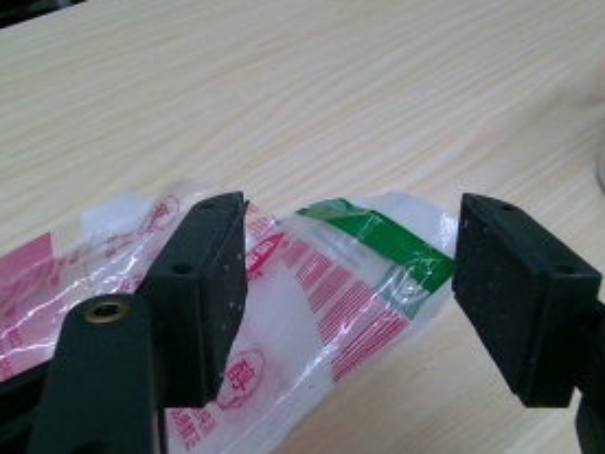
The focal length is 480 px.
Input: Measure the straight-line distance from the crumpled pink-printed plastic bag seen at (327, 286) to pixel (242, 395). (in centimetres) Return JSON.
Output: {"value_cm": 4.0}
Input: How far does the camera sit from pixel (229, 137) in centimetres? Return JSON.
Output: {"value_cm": 28.4}
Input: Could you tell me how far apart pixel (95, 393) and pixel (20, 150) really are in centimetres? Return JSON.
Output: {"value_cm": 28.5}
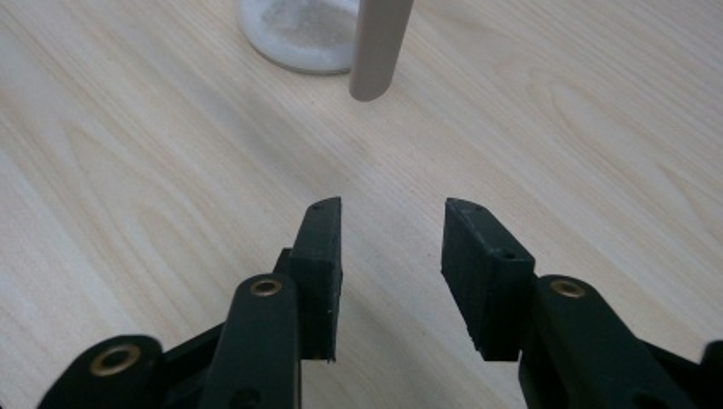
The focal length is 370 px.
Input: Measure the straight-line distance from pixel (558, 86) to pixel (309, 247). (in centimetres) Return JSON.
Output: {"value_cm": 18.8}
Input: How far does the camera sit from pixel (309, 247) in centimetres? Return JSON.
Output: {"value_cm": 7.6}
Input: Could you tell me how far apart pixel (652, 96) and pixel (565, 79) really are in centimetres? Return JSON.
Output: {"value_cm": 5.4}
